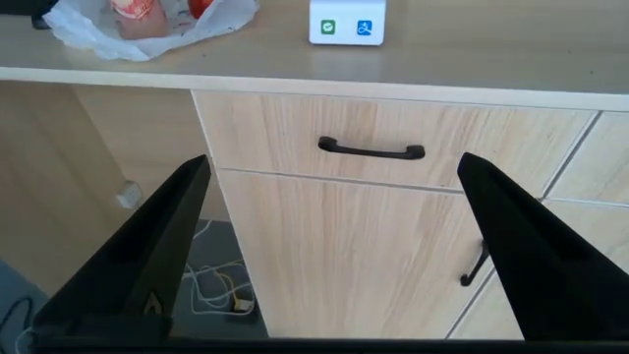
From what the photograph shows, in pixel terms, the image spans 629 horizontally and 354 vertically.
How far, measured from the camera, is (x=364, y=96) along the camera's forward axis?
1.187 feet

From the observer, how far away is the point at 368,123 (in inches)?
15.42

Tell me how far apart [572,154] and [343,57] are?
30.2 cm

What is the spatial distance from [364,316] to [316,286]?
0.181 metres

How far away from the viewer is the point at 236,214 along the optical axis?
0.566 meters

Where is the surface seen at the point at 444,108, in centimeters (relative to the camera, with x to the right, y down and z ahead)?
(14.9, -7.7, 36.2)

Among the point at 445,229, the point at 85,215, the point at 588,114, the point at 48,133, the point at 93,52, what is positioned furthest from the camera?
the point at 85,215

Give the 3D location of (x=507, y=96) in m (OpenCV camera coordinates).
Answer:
(0.209, -0.086, 0.342)

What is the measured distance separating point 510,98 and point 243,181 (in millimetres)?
367

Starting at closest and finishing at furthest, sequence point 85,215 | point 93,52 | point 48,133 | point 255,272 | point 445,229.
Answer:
point 93,52
point 445,229
point 255,272
point 48,133
point 85,215

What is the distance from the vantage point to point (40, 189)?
1.041m

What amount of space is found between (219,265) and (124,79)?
3.244 feet

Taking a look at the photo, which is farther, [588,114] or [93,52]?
[93,52]

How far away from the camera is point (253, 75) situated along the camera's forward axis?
372 mm

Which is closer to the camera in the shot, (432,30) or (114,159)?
(432,30)

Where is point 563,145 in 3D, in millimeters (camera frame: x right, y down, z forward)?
(297, -38, 378)

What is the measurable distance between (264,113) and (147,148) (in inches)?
38.28

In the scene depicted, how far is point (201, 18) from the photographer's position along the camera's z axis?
430 millimetres

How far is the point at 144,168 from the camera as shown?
1.292m

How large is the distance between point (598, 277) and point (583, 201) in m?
0.481

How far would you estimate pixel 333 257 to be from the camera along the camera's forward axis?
24.67 inches

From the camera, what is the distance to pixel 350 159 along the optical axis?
43.7 centimetres
